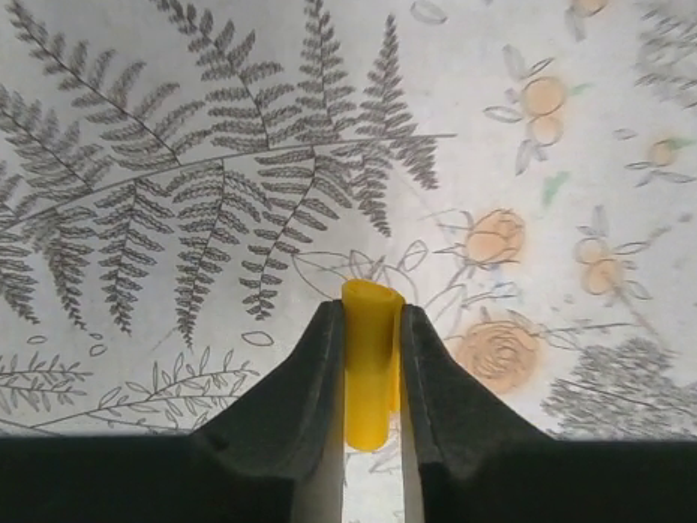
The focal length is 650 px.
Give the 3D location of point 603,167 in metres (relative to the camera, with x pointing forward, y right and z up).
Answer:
(0.189, 0.077, 0.029)

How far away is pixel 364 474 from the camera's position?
8.41 inches

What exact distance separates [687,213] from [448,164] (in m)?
0.08

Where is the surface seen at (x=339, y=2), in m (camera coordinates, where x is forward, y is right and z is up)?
(0.169, -0.002, 0.069)

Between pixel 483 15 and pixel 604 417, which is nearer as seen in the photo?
pixel 483 15

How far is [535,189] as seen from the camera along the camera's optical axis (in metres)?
0.19

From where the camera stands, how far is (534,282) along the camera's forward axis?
19.8 cm

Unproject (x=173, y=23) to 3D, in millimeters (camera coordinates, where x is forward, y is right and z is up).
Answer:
(167, -45, 62)

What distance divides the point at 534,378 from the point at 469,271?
0.04 metres

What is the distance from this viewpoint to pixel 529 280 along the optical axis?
19.8 cm

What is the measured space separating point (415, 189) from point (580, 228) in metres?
0.05

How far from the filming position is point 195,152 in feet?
0.58

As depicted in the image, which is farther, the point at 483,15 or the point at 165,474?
the point at 483,15

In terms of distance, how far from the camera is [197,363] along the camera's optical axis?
19.6 cm

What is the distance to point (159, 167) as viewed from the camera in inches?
7.00

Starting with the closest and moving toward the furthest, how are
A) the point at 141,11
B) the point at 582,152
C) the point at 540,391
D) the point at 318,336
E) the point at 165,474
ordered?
1. the point at 165,474
2. the point at 318,336
3. the point at 141,11
4. the point at 582,152
5. the point at 540,391

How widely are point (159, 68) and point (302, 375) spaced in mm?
106

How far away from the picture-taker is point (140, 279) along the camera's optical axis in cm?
18.7

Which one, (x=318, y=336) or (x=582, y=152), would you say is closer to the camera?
(x=318, y=336)

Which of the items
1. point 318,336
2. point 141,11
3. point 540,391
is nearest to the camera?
point 318,336

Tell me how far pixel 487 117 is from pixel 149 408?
0.13m

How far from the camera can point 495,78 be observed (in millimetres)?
179

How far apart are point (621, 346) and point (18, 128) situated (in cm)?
19.1
